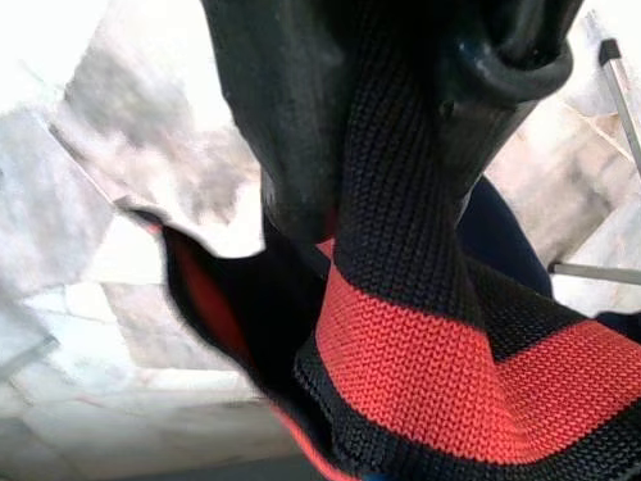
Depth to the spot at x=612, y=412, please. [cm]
roughly 6.1 centimetres
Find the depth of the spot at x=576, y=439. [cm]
roughly 6.0 centimetres
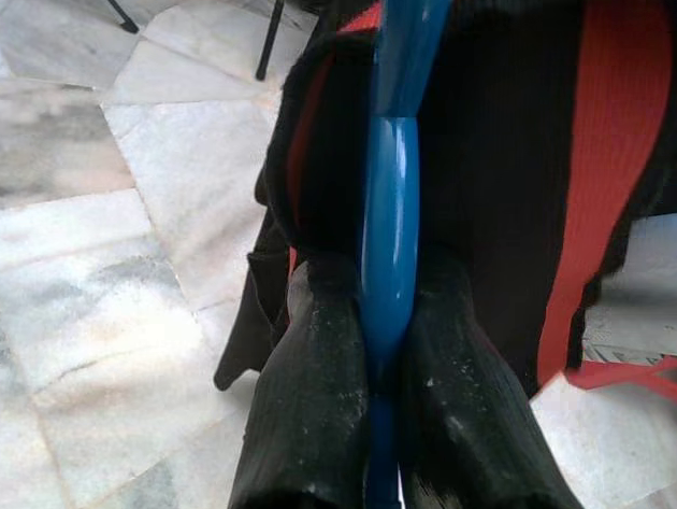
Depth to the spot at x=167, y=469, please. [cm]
roughly 65.4 centimetres
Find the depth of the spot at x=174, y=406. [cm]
roughly 69.6 centimetres
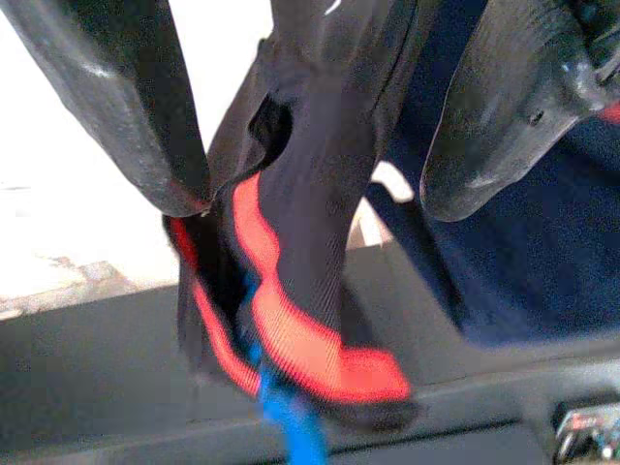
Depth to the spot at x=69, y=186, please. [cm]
roughly 90.5 centimetres
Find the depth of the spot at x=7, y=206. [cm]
roughly 92.8 centimetres
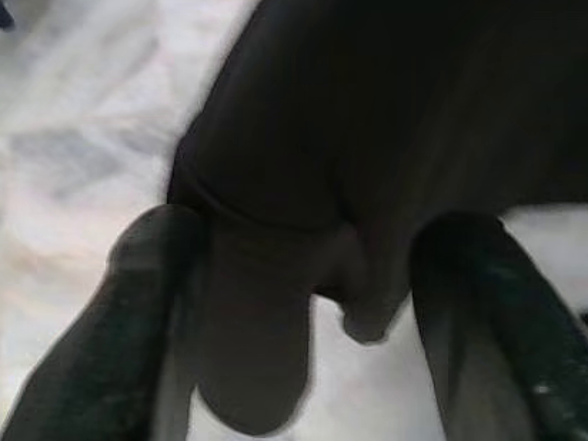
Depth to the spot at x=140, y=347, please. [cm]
roughly 6.3 centimetres
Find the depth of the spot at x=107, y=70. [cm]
roughly 86.4 centimetres
